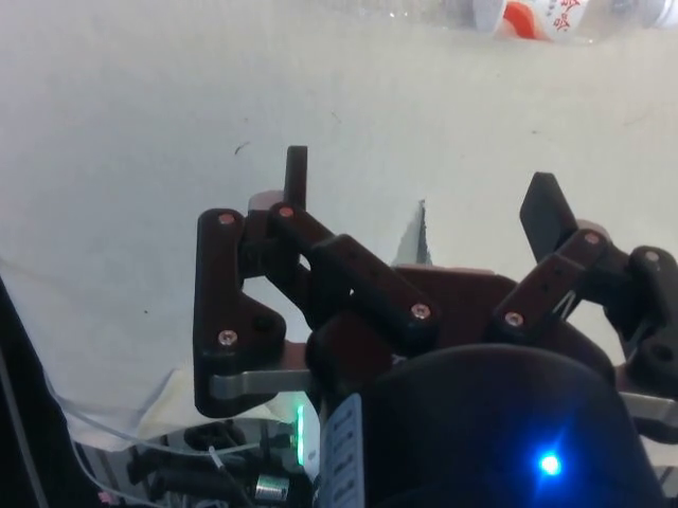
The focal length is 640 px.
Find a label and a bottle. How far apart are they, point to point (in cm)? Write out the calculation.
Label: pixel (545, 20), depth: about 37.4 cm
Bottle: pixel (585, 21), depth: about 37.9 cm
Difference across the image: about 2.5 cm
Depth difference = 37.9 - 37.4 = 0.5 cm
Distance = sqrt(difference across the image^2 + depth difference^2) = sqrt(2.5^2 + 0.5^2) = 2.5 cm
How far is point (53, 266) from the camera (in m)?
0.579
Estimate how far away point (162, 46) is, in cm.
44.5
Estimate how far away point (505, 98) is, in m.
0.477
